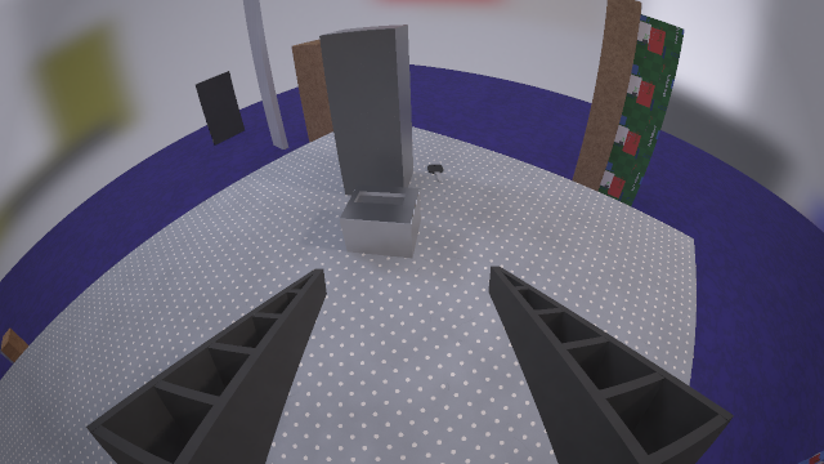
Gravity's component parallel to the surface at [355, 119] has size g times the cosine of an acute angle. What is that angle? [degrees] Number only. 0
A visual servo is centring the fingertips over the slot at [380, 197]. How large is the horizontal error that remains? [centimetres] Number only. 19.4
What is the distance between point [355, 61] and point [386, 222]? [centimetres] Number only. 19.3
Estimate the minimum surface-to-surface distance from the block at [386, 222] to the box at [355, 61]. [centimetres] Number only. 4.6
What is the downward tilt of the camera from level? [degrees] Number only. 42
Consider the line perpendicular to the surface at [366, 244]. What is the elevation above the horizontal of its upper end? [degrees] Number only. 0
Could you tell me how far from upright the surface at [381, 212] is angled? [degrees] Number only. 89
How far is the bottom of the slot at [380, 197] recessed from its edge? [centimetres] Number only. 0.5
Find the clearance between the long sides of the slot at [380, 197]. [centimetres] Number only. 2.2
